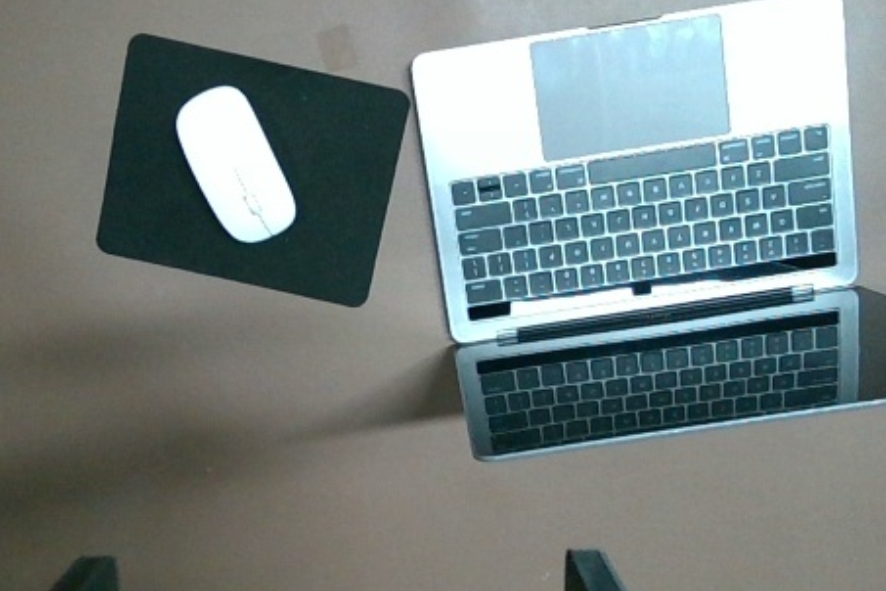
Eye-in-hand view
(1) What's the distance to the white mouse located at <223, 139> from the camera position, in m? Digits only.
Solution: 0.528
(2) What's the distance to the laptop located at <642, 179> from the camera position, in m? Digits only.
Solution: 0.543
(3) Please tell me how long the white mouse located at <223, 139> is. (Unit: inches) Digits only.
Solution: 4.4
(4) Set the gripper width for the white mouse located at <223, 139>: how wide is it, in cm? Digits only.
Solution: 5.6
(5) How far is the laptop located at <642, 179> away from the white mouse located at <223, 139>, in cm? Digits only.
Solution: 29.8
